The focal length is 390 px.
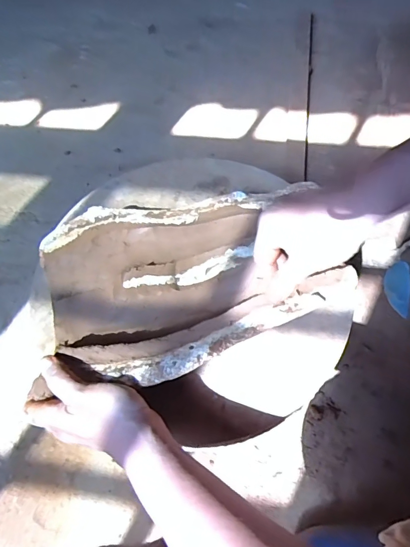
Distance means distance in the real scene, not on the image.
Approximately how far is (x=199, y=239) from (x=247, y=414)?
0.208 m

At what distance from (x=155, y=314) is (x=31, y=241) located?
0.573m

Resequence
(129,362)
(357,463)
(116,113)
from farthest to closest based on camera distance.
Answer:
(116,113) > (357,463) > (129,362)

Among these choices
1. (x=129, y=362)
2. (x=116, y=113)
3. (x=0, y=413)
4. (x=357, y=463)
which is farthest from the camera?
(x=116, y=113)

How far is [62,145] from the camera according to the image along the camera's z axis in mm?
1026

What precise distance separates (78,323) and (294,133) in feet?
2.483

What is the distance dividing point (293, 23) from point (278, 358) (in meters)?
1.207

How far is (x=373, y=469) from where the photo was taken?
2.057ft

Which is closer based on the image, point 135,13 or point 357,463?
point 357,463

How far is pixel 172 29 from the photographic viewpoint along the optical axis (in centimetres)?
125.9

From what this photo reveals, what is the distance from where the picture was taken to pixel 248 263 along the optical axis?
449 mm

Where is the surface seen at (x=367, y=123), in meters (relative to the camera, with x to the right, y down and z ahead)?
(0.413, -0.381, 1.000)

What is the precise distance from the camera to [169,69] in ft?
3.918

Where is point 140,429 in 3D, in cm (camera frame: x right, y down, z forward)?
(-5.5, 13.4, 33.6)

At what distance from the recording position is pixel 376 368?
718mm

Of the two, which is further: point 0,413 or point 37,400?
point 0,413

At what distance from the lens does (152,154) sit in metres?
1.011

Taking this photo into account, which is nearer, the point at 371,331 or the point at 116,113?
the point at 371,331

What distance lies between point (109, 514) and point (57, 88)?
3.518 feet

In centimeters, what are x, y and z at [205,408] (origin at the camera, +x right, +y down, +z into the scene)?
(0.0, 14.3, 41.8)

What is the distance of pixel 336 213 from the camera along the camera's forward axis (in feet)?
1.112

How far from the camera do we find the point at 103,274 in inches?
18.30

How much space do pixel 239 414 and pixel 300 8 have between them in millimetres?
1350
